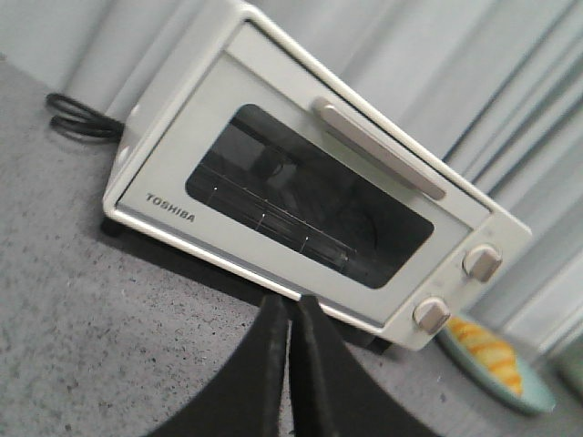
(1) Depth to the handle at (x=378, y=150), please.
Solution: approximately 340 mm
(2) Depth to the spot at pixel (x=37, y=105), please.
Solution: approximately 488 mm
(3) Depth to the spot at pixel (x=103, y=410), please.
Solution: approximately 241 mm
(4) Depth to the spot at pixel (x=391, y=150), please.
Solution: approximately 357 mm
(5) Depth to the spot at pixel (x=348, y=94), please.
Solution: approximately 329 mm
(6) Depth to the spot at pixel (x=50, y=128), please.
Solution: approximately 464 mm
